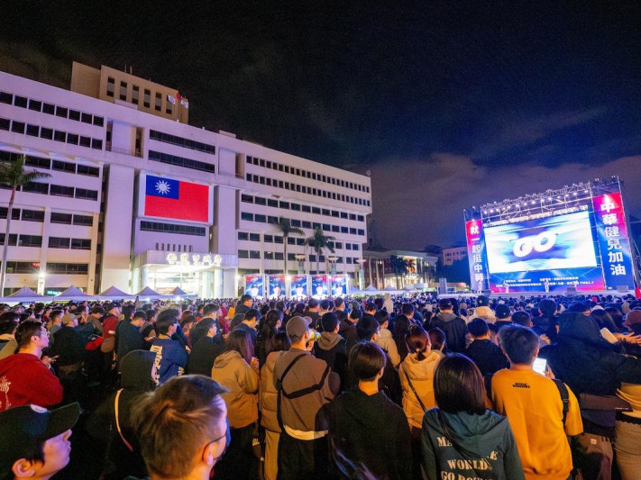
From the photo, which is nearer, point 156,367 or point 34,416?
point 34,416

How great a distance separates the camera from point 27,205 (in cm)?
3385

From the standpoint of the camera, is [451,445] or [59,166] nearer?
[451,445]

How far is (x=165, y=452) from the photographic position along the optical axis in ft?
4.36

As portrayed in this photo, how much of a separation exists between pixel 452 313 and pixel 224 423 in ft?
20.4

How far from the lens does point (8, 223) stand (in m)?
30.6

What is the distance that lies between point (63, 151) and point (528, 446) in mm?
42873

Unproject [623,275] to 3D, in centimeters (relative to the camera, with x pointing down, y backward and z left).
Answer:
(214, -2048, -1846)

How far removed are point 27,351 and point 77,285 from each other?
3807cm

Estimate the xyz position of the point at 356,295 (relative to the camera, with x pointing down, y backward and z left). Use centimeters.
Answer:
(592, -3680, -386)

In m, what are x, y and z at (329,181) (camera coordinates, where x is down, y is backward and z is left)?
(-9.53, -56.77, -1.53)

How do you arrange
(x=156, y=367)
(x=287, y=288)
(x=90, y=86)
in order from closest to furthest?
(x=156, y=367) < (x=287, y=288) < (x=90, y=86)

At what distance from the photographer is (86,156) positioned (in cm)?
3570

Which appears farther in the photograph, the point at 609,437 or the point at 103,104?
the point at 103,104

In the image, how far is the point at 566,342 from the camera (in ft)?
10.6

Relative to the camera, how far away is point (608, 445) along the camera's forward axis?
293cm

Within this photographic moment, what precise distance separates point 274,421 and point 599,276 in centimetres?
2576

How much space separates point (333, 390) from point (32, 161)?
4269 cm

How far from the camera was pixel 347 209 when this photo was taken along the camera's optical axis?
58.5 metres

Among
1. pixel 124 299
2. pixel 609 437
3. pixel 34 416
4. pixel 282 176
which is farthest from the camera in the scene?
pixel 282 176

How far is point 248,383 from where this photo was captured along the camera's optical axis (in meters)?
3.93

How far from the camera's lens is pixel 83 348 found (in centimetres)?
714

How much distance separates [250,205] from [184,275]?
41.9 ft
